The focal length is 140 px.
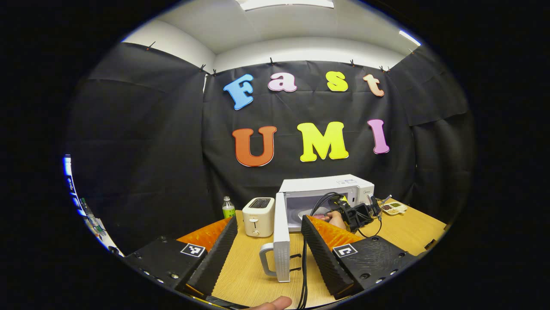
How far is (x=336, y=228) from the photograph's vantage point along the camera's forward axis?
10.6 cm

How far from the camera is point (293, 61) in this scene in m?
0.962

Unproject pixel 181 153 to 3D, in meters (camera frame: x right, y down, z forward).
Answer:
(-0.620, -0.028, 0.782)

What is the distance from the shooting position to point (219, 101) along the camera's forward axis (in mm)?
999

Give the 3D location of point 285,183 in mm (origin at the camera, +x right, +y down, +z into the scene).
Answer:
(64, 161, 733)

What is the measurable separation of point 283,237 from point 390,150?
1.154 meters

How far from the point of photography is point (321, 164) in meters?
0.925

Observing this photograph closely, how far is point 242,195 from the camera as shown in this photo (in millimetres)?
971

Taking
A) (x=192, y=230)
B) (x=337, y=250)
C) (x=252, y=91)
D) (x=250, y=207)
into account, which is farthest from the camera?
(x=252, y=91)

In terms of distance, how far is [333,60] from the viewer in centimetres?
92.6

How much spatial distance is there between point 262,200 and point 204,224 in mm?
623

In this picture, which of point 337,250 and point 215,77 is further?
point 215,77

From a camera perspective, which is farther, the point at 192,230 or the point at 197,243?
the point at 192,230

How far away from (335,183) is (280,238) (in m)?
0.465

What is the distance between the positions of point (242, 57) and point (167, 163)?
1409mm

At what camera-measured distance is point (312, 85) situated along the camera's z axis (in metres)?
0.944

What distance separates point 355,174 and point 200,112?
4.292 ft

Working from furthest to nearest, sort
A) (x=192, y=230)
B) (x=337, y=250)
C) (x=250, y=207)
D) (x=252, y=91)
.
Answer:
(x=252, y=91) → (x=192, y=230) → (x=250, y=207) → (x=337, y=250)

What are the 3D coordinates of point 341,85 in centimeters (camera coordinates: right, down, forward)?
(57.5, -68.5, 91.0)

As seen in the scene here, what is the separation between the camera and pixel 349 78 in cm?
90.0

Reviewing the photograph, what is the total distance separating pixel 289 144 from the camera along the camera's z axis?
951mm

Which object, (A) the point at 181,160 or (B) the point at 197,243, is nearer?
(B) the point at 197,243

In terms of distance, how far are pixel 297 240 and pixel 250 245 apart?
0.644 feet
